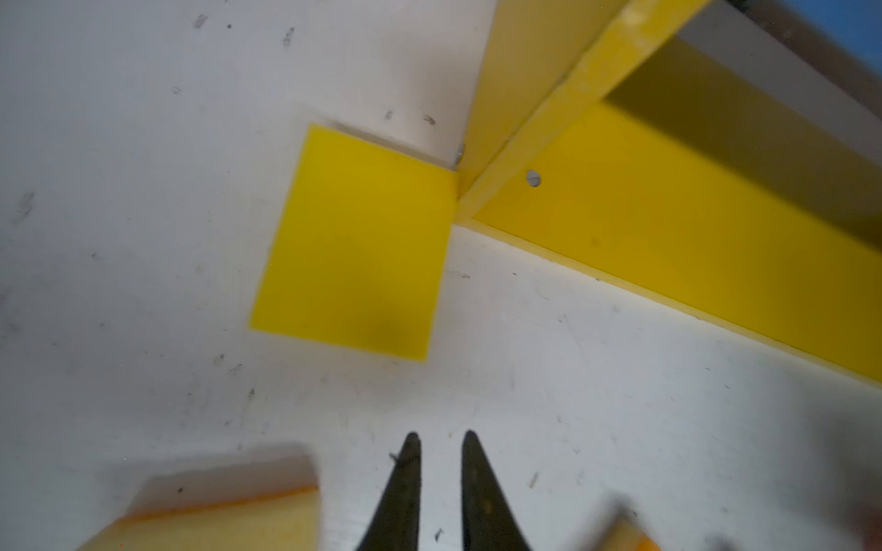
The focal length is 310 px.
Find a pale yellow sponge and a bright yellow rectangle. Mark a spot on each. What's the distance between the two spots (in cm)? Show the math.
Pale yellow sponge: at (214, 520), depth ≈ 10.8 cm
Bright yellow rectangle: at (353, 243), depth ≈ 13.2 cm
Gap across the image ≈ 10.1 cm
Depth gap = 13.2 - 10.8 = 2.4 cm
Distance = sqrt(gap across the image^2 + depth gap^2) = sqrt(10.1^2 + 2.4^2) = 10.4 cm
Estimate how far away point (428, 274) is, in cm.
14.0
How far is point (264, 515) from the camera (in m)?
0.110
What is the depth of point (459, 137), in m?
0.185
